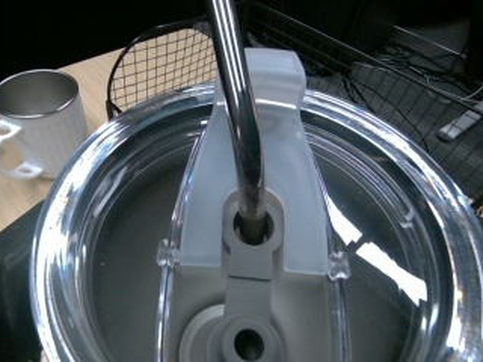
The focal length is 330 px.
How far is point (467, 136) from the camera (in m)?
1.542
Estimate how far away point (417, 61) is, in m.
1.941
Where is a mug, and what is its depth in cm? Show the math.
Position in the image: (35, 101)
Edge pixels: (33, 70), (33, 177)
Apparent span = 177 − 70 = 107 px
Physical span ≈ 12.1 cm
Depth = focal length × physical span ÷ apparent span = 330 × 12.1 ÷ 107 = 37.3 cm
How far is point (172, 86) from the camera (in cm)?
54.1
